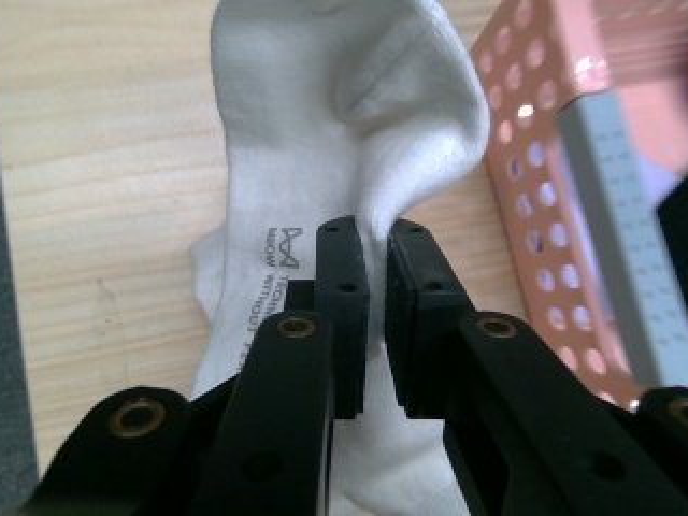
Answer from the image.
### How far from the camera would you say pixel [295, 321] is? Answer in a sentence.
Pixel [295, 321] lies at roughly 0.077m from the camera.

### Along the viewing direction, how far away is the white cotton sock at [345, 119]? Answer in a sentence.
The z-distance from the camera to the white cotton sock at [345, 119] is 0.130m.

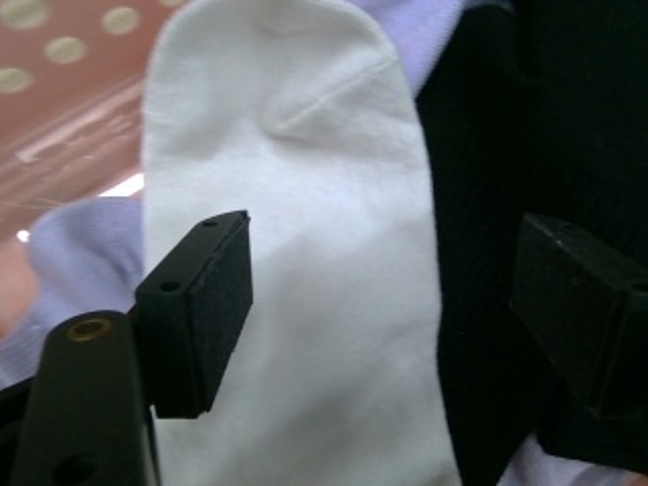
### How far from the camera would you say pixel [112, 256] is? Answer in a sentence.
Pixel [112, 256] lies at roughly 0.117m from the camera.

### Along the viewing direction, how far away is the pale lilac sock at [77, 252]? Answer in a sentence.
The z-distance from the camera to the pale lilac sock at [77, 252] is 0.113m.

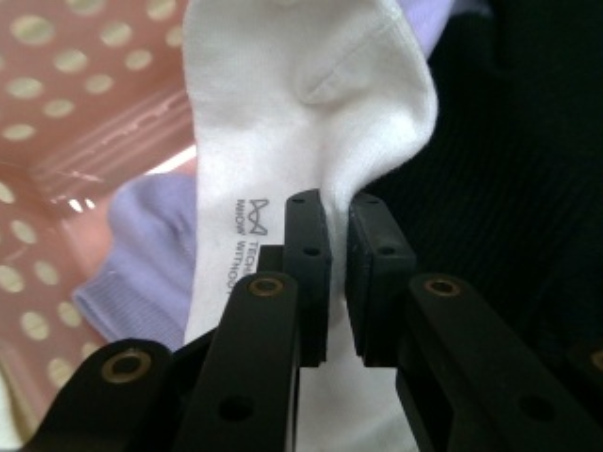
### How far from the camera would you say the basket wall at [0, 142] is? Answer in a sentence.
The basket wall at [0, 142] lies at roughly 0.128m from the camera.

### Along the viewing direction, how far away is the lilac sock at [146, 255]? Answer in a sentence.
The z-distance from the camera to the lilac sock at [146, 255] is 0.139m.

